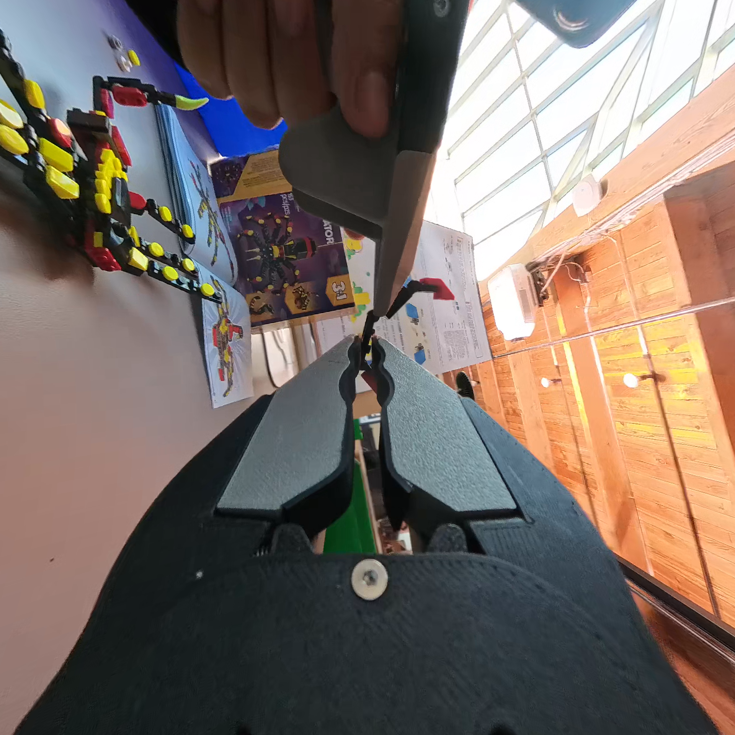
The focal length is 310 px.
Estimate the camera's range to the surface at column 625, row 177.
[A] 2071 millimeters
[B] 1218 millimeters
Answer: A
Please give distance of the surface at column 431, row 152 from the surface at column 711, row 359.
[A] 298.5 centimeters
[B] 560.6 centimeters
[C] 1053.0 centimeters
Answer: A
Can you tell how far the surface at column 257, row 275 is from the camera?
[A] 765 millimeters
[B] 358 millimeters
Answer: B
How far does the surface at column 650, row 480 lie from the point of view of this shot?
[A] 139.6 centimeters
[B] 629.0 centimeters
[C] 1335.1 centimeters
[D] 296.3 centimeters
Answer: D
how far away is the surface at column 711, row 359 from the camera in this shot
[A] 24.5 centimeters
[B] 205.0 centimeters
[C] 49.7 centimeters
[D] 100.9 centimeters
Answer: B
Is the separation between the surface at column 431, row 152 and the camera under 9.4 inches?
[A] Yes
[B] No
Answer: A
